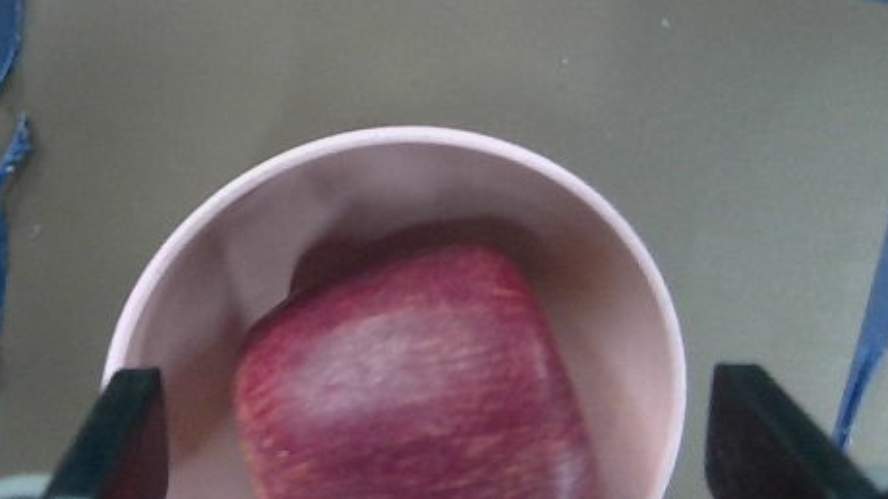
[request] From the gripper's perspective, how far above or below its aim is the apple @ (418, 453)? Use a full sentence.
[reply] The gripper's vertical error to the apple @ (418, 453), expressed in its own frame, is 2 centimeters down.
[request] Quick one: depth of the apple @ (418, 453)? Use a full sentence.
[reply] From the viewpoint of this photo, the apple @ (418, 453) is 18 centimeters away.
